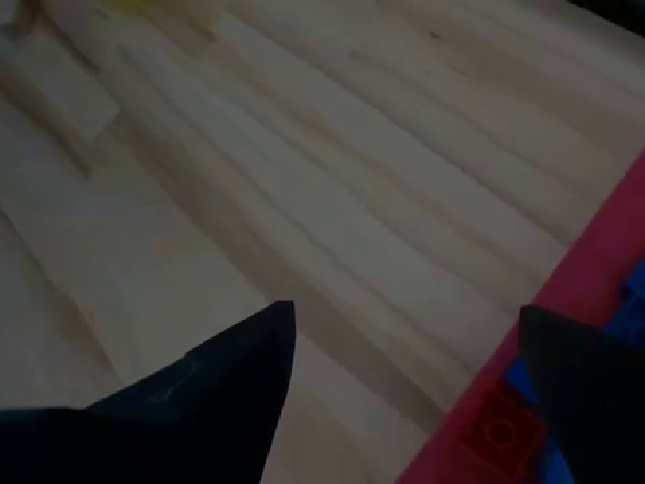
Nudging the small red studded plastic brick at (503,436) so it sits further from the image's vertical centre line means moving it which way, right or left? right
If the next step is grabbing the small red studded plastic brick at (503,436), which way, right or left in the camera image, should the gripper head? right
